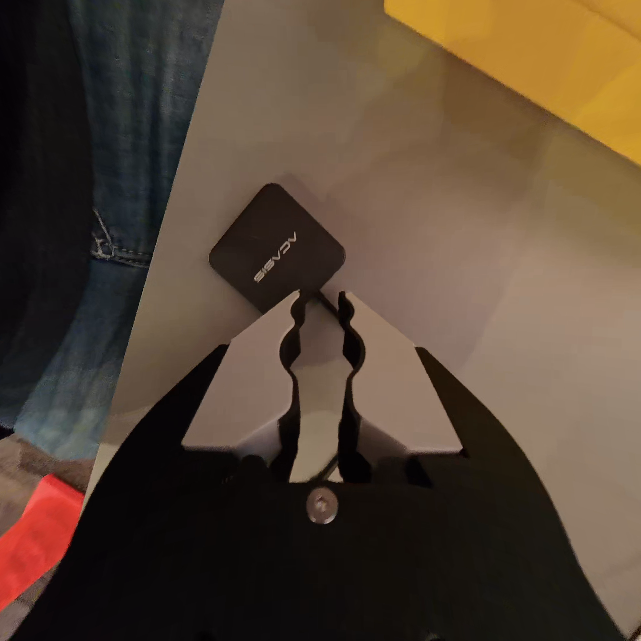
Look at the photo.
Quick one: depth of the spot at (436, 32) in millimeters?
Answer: The depth is 129 mm.
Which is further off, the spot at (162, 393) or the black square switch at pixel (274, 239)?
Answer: the spot at (162, 393)
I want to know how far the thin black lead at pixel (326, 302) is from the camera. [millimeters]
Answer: About 165 mm.
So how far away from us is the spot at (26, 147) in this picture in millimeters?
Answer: 149 mm, roughly.
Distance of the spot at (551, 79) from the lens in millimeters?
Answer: Maybe 119 mm.
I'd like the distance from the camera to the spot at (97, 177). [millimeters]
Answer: The camera is 175 mm from the spot at (97, 177).
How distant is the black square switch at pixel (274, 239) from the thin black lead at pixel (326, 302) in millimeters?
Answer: Around 48 mm.
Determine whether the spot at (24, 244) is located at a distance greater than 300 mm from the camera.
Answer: No.
